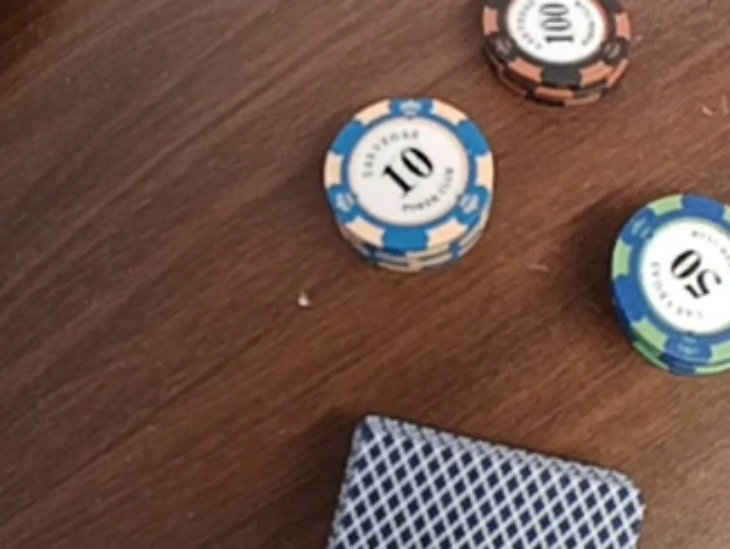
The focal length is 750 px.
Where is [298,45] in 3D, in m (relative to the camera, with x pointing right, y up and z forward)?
(-0.019, 0.067, 0.213)

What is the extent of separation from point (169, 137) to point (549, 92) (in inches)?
4.18

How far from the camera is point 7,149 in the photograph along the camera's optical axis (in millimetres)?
218

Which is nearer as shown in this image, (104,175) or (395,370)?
(395,370)

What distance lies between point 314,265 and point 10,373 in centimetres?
9.1

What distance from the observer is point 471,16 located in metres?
0.209

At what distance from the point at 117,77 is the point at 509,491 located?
16.5 cm

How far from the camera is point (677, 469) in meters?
0.164

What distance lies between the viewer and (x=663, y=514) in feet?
0.530

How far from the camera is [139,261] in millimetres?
199

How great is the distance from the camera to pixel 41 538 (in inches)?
7.03

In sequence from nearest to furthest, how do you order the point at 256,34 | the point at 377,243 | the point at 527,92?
1. the point at 377,243
2. the point at 527,92
3. the point at 256,34

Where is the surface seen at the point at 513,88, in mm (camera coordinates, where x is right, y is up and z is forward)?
(40, 50, 198)

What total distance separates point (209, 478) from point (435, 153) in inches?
3.79

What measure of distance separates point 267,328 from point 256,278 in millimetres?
14

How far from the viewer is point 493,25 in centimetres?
19.6

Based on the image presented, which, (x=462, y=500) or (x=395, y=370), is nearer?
(x=462, y=500)

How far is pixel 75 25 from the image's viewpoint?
23.0cm

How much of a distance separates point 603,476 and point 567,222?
65 mm

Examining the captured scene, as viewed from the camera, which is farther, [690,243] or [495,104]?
[495,104]

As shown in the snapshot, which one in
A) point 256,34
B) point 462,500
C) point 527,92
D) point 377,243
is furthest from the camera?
point 256,34

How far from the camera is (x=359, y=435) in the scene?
0.539 ft

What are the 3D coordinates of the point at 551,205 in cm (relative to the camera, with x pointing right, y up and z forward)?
(4.8, 1.8, 18.9)
